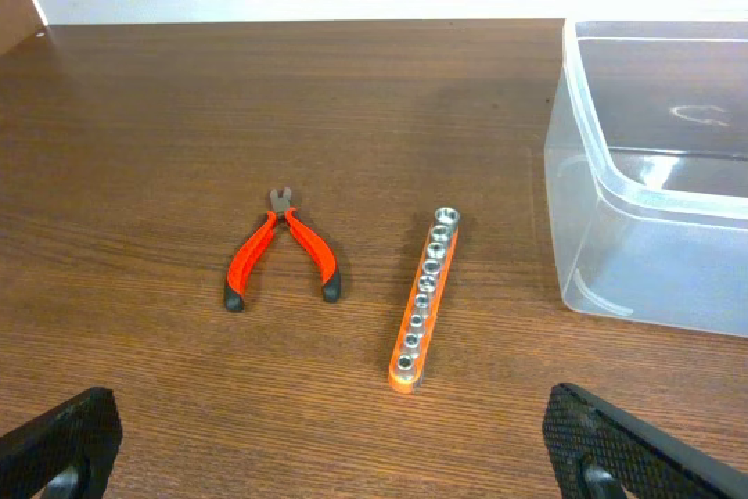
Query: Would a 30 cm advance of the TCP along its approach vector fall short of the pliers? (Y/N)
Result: N
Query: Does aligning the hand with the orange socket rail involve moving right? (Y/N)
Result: Y
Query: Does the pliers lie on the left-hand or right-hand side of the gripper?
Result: Left
